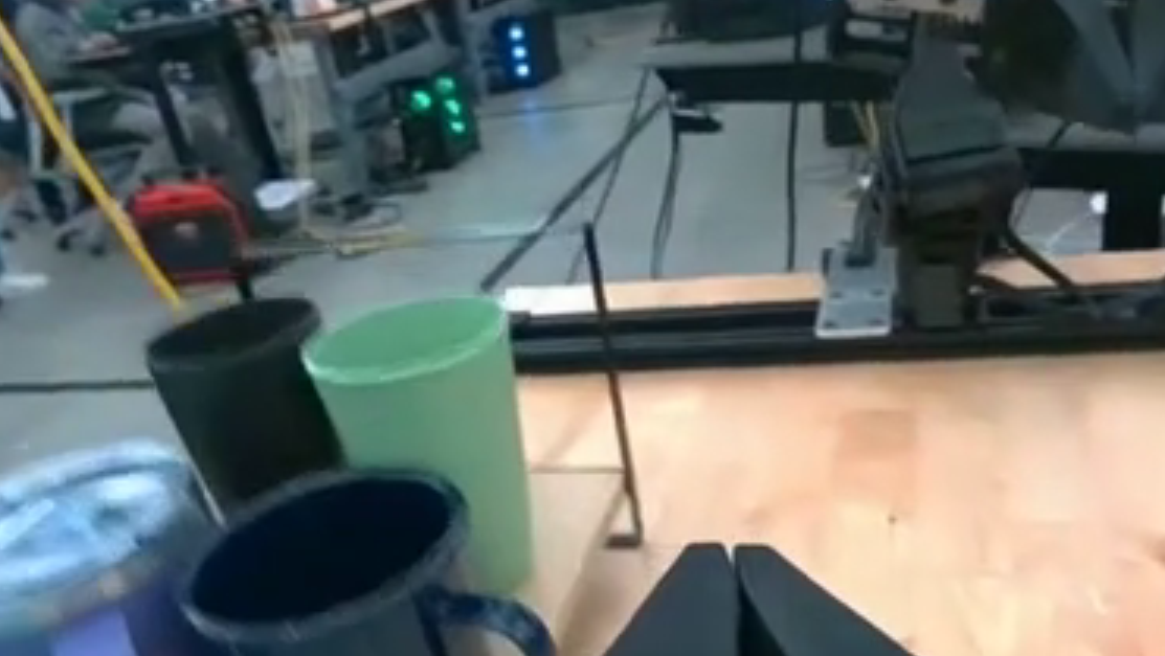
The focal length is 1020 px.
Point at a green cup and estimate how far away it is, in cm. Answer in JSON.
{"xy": [447, 431], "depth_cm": 40.1}
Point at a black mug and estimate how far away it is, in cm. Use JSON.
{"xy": [350, 613], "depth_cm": 31.2}
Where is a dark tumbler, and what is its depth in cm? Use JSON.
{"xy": [249, 422], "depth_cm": 42.3}
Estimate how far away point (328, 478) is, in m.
0.391
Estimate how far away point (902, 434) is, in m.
0.612
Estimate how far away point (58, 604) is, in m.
0.326
